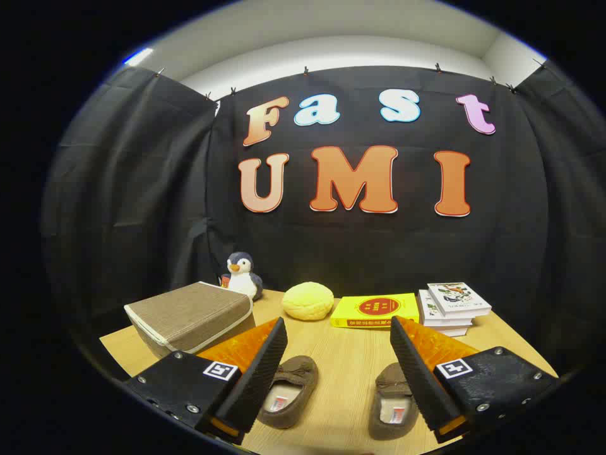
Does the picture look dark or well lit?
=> Well lit, with a dark fisheye border
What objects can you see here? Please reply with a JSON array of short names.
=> ["wooden table", "pair of brown shoes", "brown box", "penguin plush", "round yellow object", "yellow box", "stack of white books", "black curtain", "colorful letters", "gripper fingers"]
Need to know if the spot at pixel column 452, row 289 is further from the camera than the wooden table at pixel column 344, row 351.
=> Yes
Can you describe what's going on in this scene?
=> A two-fingered gripper with orange and black jaws reaches over a light wooden table, with a pair of brown shoes between its fingers. Around the table are a brown fabric-like box, a penguin plush, a round yellow object, a yellow box and a stack of books. Behind it hangs a black curtain with large colorful letters spelling "Fast UMI".
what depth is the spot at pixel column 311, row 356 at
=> 41.5 centimeters
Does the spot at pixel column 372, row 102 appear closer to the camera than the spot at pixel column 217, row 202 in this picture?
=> Yes
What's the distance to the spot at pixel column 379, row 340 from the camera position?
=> 45.6 centimeters
